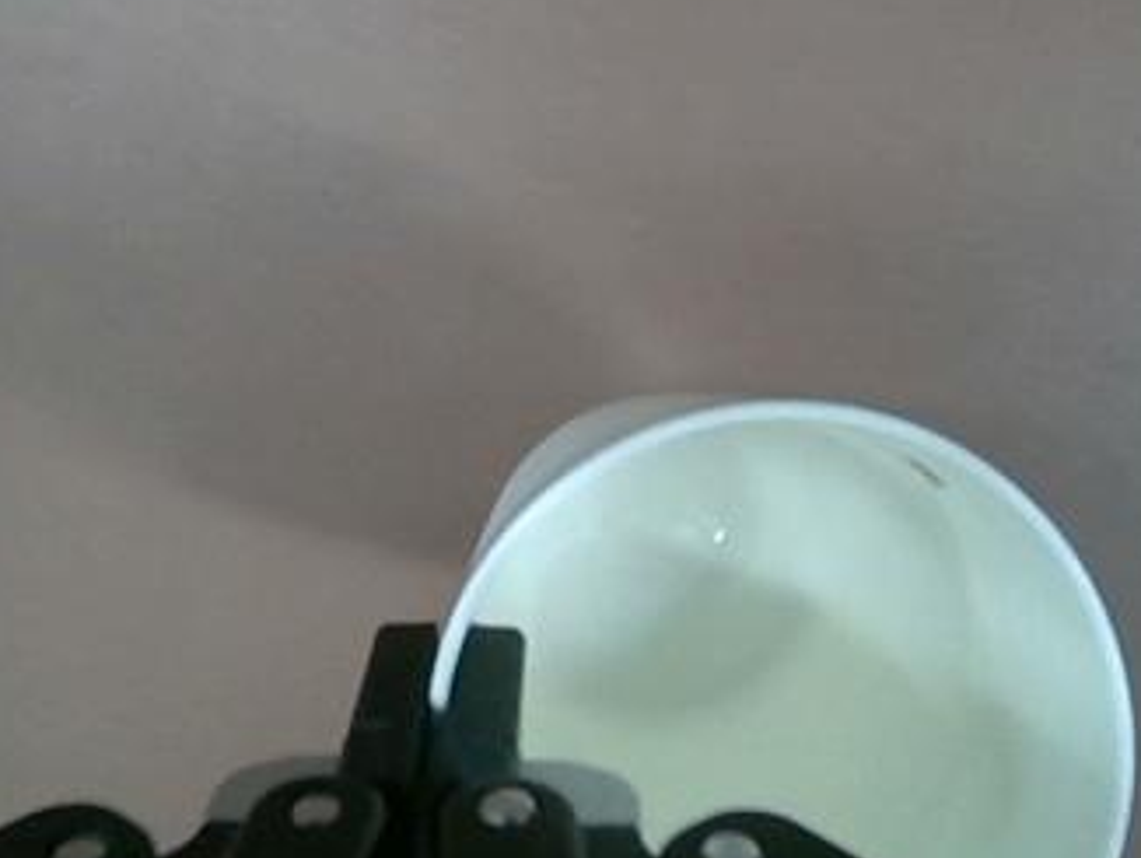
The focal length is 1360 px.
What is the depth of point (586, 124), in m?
0.268
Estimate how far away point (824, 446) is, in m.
0.215
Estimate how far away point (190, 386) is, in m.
0.275
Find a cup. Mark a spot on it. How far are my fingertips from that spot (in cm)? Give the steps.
Where the fingertips would meet: at (444, 752), depth ≈ 16.4 cm
Cup: at (785, 607), depth ≈ 21.7 cm
Ahead = object depth − fingertip depth = 21.7 − 16.4 = 5.3 cm
Right of the fingertips ≈ 5.1 cm
Down from the fingertips ≈ -0.3 cm
Total distance = √(ahead² + right² + down²) = √(5.3² + 5.1² + (-0.3)²) = 7.4 cm
